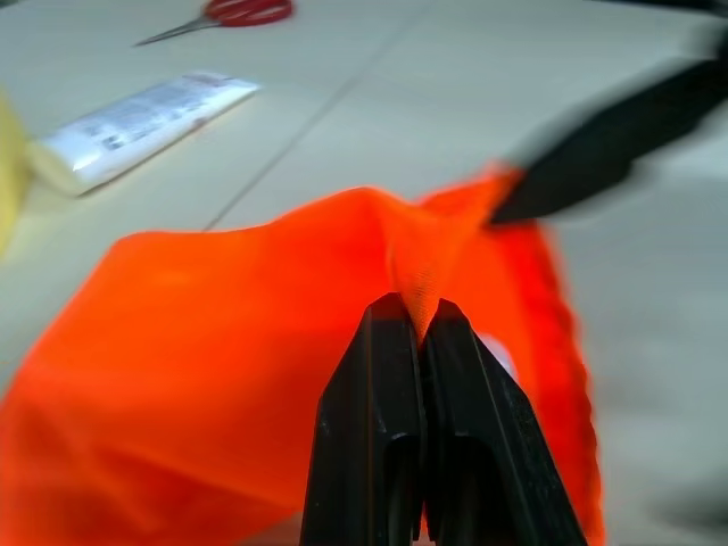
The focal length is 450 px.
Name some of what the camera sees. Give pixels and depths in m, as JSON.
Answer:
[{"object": "flat white squeeze tube", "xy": [137, 118], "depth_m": 0.281}]

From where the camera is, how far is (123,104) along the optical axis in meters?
0.289

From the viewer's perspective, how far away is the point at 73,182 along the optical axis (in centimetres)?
25.7

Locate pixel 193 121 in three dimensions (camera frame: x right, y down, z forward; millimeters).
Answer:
(-117, -106, 307)

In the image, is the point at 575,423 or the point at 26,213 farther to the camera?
the point at 26,213

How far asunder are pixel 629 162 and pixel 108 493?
0.187 m

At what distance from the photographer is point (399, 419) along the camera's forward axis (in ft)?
0.203

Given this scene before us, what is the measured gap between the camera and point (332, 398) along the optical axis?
0.066m

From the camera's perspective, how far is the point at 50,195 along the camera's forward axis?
0.264 metres

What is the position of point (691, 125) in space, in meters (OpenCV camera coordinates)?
(0.104, -0.047, 0.140)

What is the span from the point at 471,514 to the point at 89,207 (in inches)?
10.63

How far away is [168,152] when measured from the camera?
0.965ft

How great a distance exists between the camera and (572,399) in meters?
0.165

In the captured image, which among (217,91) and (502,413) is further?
(217,91)

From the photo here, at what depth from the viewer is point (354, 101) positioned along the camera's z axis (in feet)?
1.127

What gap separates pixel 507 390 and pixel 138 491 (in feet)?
0.391

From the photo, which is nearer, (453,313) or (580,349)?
(453,313)
